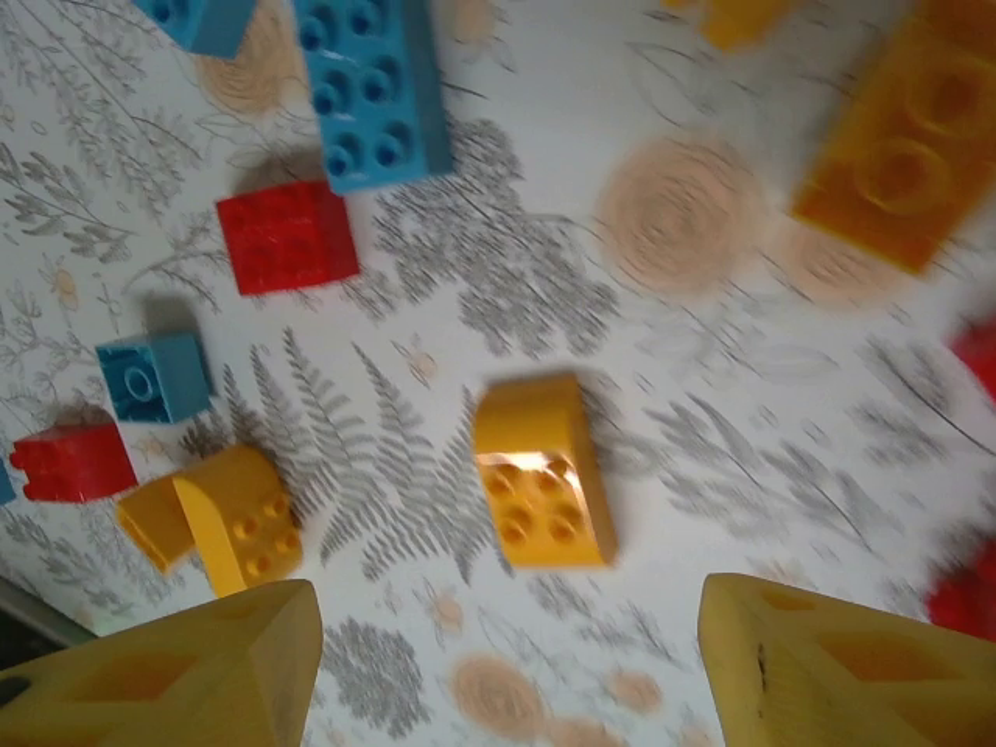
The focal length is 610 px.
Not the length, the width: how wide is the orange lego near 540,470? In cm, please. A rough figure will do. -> About 3 centimeters across.
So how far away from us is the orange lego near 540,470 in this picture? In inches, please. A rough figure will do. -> It's about 7 inches away.
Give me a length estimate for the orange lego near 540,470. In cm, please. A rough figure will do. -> around 6 centimeters
